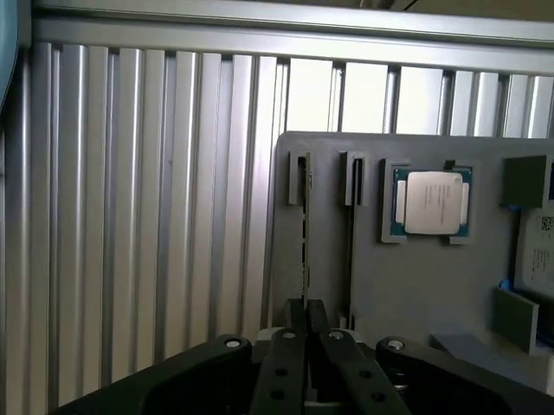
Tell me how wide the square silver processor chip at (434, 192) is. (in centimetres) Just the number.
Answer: 3.8
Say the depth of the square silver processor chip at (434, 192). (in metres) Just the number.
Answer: 0.226
